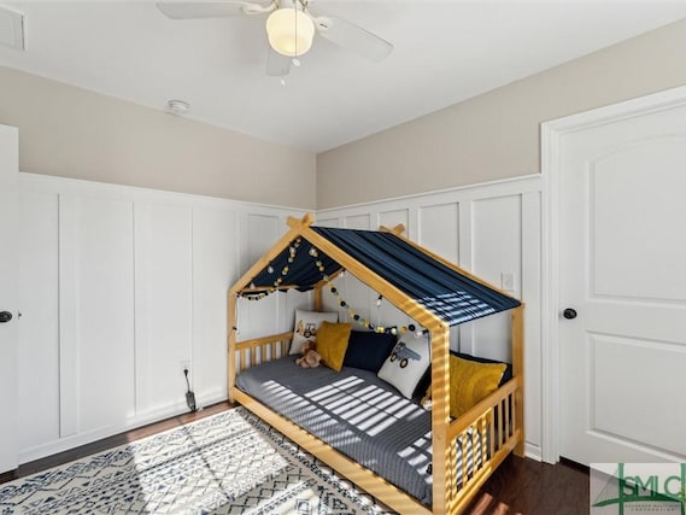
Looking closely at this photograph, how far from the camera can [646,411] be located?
1.94 m

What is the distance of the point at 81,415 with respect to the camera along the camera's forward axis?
223 cm

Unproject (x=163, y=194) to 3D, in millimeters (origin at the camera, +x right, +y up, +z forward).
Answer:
(-1444, 502, 2584)

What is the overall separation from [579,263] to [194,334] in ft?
9.45

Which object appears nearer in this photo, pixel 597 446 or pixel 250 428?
pixel 597 446

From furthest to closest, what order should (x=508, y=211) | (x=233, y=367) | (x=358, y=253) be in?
(x=233, y=367) > (x=508, y=211) > (x=358, y=253)

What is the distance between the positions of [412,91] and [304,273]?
1642mm

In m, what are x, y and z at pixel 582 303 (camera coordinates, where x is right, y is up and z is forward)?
(1.48, -0.28, 2.13)

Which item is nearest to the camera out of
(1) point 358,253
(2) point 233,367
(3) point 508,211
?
(1) point 358,253

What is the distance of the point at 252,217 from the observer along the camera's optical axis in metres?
3.17

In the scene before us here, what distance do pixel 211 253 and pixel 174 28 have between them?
1.68 metres

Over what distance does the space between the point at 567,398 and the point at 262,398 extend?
2.10m

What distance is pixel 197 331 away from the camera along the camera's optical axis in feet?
9.15

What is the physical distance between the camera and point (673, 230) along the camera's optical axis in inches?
72.8

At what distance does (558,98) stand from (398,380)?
215 centimetres

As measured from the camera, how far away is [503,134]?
236 cm

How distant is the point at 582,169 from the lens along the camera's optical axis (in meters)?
2.12

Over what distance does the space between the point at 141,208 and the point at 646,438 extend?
3593mm

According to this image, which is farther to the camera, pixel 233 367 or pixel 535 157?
pixel 233 367

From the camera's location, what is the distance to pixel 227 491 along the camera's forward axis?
182 cm

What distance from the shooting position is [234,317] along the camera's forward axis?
9.60 feet

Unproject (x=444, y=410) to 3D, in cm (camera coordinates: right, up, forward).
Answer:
(45, -69, 152)
